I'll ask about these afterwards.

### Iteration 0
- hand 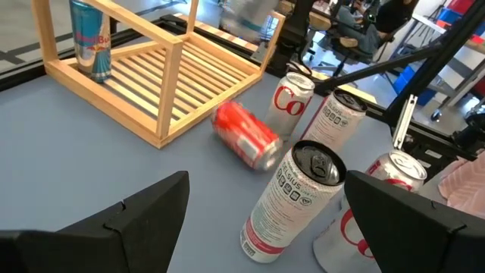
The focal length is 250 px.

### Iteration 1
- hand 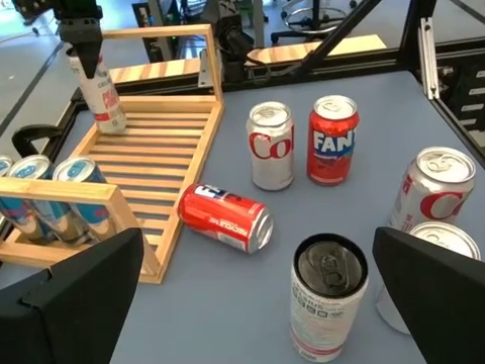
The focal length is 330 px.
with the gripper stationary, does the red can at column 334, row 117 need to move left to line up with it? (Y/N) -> Y
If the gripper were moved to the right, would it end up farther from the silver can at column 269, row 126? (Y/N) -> N
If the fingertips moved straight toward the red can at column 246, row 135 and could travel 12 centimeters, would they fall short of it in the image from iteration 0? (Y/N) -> Y
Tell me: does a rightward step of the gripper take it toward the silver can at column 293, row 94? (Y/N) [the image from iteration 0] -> Y
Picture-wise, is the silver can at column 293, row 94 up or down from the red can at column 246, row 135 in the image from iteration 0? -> up
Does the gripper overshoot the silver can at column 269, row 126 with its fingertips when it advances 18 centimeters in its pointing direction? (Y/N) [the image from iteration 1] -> N
